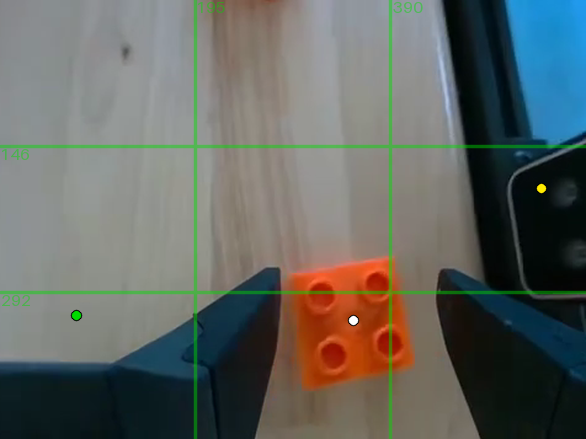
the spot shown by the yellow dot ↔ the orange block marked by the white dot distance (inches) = 3.1
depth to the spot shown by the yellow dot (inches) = 5.2
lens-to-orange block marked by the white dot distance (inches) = 4.9
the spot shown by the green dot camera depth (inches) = 5.1
